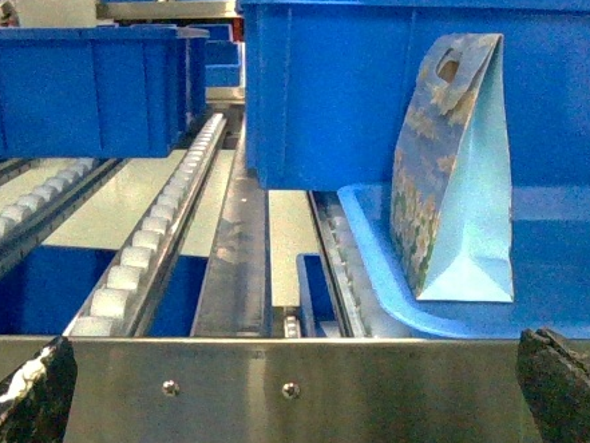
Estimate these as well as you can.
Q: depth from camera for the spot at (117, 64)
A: 26.9 in.
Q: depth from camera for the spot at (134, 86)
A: 27.4 in.
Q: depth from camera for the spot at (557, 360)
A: 3.7 in.
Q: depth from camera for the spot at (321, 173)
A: 19.3 in.
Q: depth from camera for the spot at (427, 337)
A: 10.2 in.
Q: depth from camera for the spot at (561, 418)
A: 3.7 in.
